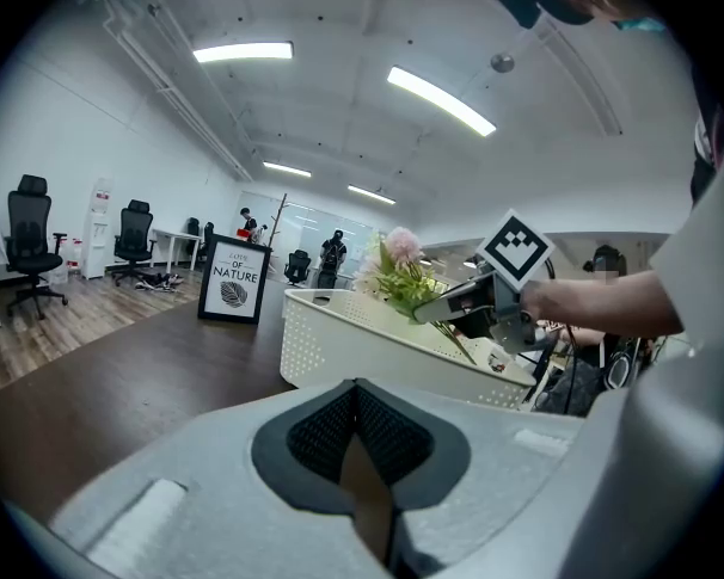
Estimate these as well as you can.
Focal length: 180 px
Distance of the spot at [435, 308] from camera < 40 centimeters? (yes/no)
=> Yes
How far from the flowers seen at [398, 265] is the spot at [300, 345]? [cm] Roughly is fine.
=> I'd say 18 centimeters.
Does the camera see the spot at [416, 352] from a shorter distance than the flowers seen at [398, 265]? (yes/no)
=> Yes
